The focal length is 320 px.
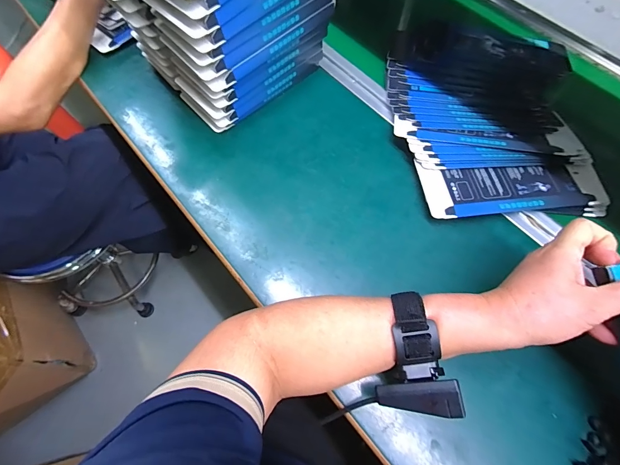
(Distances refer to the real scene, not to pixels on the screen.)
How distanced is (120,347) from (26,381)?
274 millimetres

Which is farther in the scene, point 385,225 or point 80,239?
point 80,239

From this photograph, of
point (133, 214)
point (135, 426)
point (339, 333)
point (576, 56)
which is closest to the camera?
point (135, 426)

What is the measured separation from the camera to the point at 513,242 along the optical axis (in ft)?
1.270

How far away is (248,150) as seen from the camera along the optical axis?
43.5 centimetres

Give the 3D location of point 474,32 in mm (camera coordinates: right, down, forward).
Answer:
(270, -330, 536)

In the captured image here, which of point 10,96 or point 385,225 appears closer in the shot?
point 385,225

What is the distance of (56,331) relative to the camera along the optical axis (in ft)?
2.874

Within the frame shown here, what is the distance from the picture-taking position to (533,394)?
32.7cm

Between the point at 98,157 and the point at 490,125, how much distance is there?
652 mm

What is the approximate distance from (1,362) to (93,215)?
0.368 metres

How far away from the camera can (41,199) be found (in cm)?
57.8

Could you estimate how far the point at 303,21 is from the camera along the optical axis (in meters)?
0.390

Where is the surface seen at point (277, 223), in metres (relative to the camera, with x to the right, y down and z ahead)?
(-0.039, -0.011, 0.398)

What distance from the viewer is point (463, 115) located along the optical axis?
435 mm

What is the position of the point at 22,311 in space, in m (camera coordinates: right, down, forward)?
(-0.693, 0.191, 0.778)

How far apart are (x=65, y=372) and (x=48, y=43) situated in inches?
31.43

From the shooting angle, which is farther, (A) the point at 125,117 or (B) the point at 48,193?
(B) the point at 48,193

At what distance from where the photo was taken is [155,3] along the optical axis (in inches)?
12.71

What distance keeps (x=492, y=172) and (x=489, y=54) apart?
22.2cm

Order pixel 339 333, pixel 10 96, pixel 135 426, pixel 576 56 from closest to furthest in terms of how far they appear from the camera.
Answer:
1. pixel 135 426
2. pixel 339 333
3. pixel 10 96
4. pixel 576 56

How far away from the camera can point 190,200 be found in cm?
40.3

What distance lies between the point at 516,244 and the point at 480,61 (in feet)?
0.950
